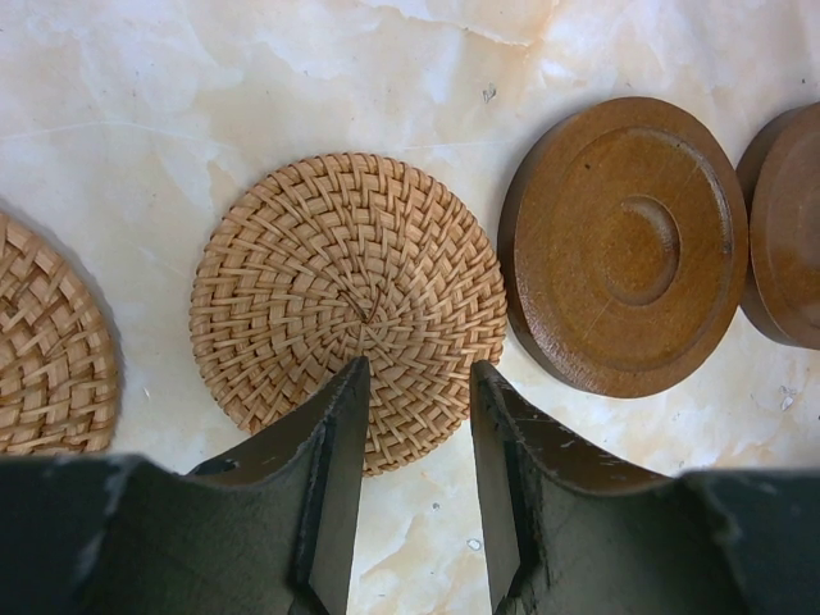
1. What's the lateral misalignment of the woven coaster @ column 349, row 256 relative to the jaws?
0.02 meters to the left or so.
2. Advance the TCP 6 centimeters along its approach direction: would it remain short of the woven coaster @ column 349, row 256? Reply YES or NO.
NO
